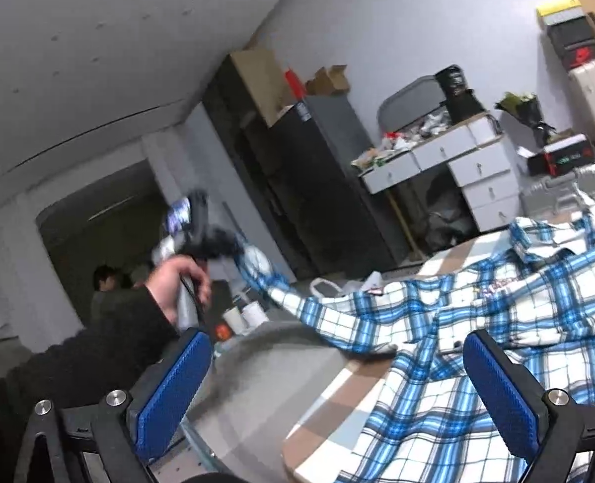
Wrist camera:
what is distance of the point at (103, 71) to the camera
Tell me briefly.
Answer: 1.80 m from the camera.
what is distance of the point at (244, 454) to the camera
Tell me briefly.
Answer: 0.36 m from the camera.
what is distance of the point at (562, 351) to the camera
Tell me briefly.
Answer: 0.24 m from the camera.
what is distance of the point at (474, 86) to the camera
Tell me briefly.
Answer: 1.55 m from the camera.
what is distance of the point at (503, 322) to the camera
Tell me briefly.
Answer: 0.34 m from the camera.
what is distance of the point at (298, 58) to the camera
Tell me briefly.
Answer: 2.44 m from the camera.
